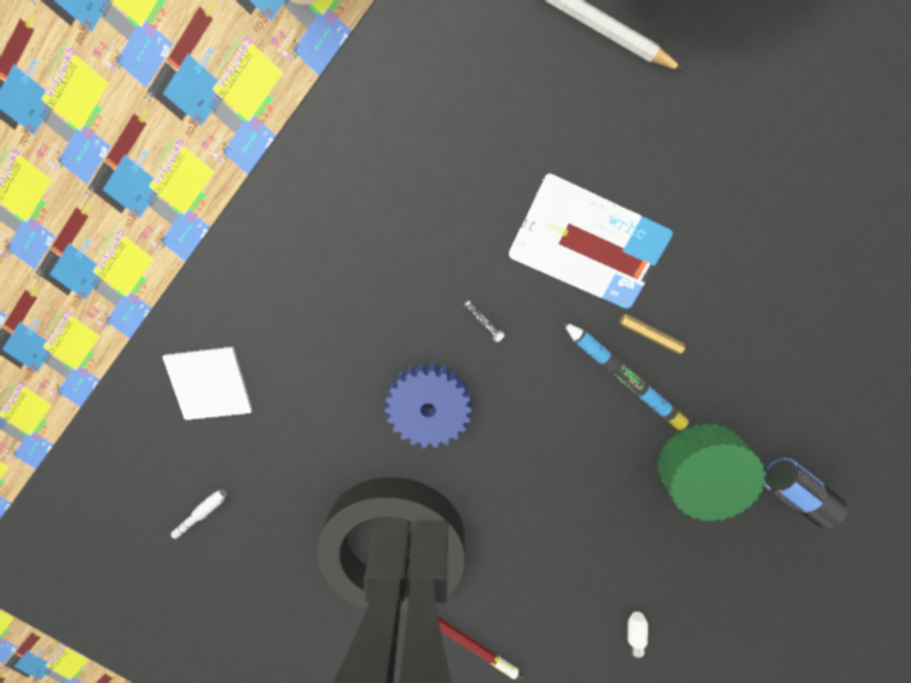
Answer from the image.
Operator: To grab the roll of tape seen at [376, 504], do I steer left or right?
Robot: The answer is left.
Operator: sideways offset the card vs gripper
Robot: Around 9.7 centimetres to the right.
Operator: Left of the end effector or right of it, where's the driver bit?
Robot: Hmm, right.
Operator: How much do the fingers need to go left or right to get in line with the bolt?
Robot: Something like 3.4 centimetres to the right.
Operator: What offset, measured in the gripper's frame, separates the fingertips from the pencil seen at [615, 32]?
Robot: You'd move 9.8 centimetres to the right, 16.4 centimetres up and 18.7 centimetres forward.
Operator: How far do I need to slide sideways to line up with the pen seen at [627, 376]?
Robot: For the pen seen at [627, 376]: 12.7 centimetres to the right.
Operator: To point the jaws dead-on at the surface at [382, 37], how much should they move horizontally and vertically in the end effector's frame?
Robot: Slide 2.6 centimetres to the left and 16.4 centimetres up.
Operator: Left or right: which way must the jaws travel to line up with the tile?
Robot: Hmm, left.
